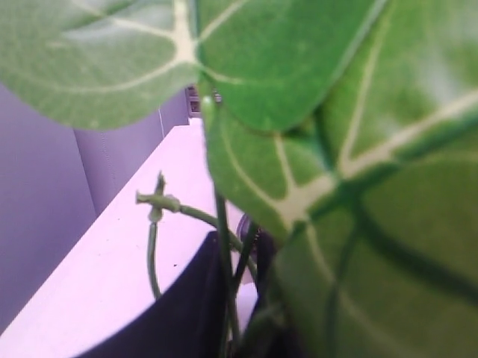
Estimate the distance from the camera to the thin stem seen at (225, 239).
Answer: 108 mm
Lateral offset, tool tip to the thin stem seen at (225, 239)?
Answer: left by 5 mm
